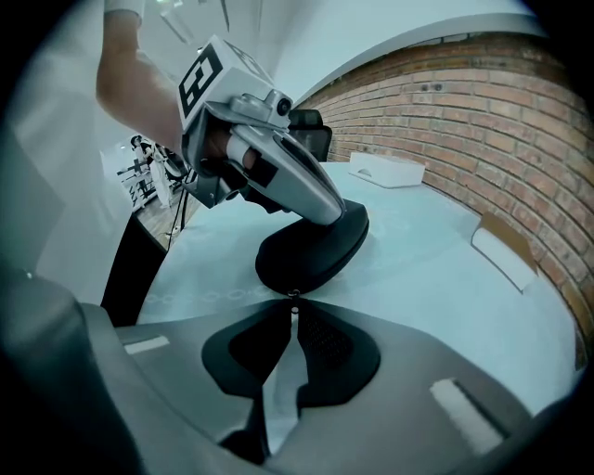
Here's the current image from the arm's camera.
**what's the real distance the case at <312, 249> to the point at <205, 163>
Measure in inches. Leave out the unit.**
5.0

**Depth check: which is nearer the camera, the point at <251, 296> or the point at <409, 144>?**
point at <251, 296>

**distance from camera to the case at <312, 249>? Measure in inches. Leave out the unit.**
4.7

